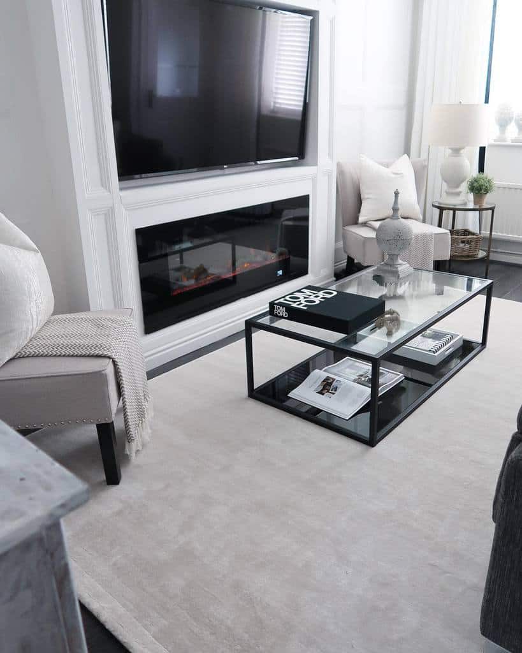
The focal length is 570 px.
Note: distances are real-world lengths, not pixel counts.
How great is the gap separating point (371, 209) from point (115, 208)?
2.12m

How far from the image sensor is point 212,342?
3.32m

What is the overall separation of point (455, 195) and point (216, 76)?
2.28 meters

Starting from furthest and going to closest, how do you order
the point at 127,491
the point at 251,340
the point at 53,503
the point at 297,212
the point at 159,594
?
the point at 297,212 → the point at 251,340 → the point at 127,491 → the point at 159,594 → the point at 53,503

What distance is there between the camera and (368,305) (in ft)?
8.02

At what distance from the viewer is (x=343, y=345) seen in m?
2.26

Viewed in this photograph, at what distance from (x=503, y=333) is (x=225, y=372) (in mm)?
1621

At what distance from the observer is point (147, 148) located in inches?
111

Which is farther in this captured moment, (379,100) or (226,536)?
(379,100)

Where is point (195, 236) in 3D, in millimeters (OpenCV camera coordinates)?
(-352, -485, 3113)

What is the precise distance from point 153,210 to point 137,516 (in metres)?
1.53

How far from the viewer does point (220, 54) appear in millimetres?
3061

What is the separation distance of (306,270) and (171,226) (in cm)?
131

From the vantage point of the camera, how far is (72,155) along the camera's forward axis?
241cm

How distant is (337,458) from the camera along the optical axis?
7.12ft

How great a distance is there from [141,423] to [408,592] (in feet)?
3.70

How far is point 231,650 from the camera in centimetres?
140

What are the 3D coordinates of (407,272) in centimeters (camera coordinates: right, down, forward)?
(77, -28, 300)

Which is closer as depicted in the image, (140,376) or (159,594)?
(159,594)

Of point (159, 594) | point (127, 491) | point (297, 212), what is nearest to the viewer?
point (159, 594)

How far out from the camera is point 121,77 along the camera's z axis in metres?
2.59

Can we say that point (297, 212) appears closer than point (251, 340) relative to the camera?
No

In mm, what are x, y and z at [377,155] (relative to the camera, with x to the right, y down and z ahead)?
(954, -1408, 4727)
